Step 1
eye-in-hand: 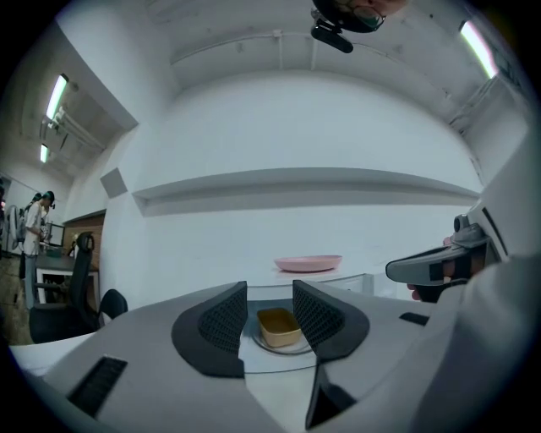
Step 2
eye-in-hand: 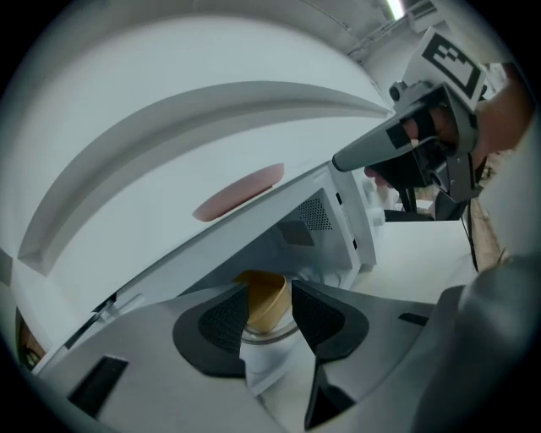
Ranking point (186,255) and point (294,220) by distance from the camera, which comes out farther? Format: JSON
{"answer": "point (294,220)"}
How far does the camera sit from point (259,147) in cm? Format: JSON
{"answer_cm": 58.6}
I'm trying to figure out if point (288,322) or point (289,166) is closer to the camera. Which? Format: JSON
{"answer": "point (288,322)"}
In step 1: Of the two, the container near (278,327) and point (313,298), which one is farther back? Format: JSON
{"answer": "container near (278,327)"}
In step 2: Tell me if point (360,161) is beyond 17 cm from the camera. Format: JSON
{"answer": false}
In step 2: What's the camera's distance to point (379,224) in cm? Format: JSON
{"answer_cm": 20.8}
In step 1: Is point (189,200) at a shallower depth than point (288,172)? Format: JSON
{"answer": false}
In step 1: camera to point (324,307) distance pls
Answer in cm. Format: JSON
{"answer_cm": 6.8}
